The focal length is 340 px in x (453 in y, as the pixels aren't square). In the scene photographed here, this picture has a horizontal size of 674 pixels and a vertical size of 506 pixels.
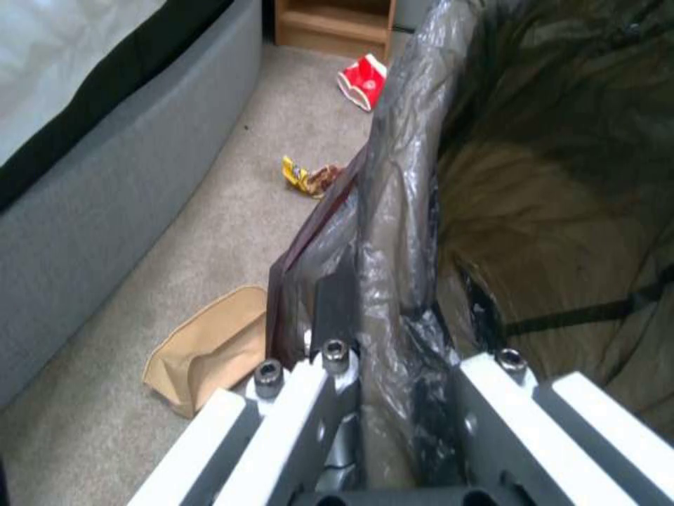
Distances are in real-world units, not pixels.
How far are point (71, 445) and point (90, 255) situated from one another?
0.174 m

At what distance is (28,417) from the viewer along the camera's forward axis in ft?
1.332

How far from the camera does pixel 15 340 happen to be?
0.376 meters

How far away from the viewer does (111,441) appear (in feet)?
1.343

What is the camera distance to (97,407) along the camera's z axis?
1.402 ft

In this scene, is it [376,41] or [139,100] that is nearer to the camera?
[139,100]

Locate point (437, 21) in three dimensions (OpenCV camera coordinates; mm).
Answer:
(44, -77, 149)

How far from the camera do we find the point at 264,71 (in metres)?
1.045

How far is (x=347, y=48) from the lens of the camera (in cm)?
119.8

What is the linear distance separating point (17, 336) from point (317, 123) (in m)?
0.705

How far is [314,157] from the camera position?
82.8 cm

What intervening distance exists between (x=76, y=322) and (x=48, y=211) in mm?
138

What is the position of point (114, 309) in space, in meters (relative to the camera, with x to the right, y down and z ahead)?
(-0.333, 0.061, 0.513)

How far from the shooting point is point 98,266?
0.466m

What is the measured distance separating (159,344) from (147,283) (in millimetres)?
96

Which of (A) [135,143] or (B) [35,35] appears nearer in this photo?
(B) [35,35]

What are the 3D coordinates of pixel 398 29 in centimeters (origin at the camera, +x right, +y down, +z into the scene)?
(25.7, -70.4, 141.7)

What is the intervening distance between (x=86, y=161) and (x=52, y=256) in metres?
0.091

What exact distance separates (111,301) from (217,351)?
0.195 m

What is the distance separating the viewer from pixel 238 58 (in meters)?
0.786

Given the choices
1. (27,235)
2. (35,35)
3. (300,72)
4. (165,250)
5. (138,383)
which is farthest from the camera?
(300,72)

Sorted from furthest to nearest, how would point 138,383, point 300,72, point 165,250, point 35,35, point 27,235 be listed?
point 300,72 > point 165,250 > point 138,383 > point 27,235 > point 35,35

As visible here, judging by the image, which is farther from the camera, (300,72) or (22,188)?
(300,72)
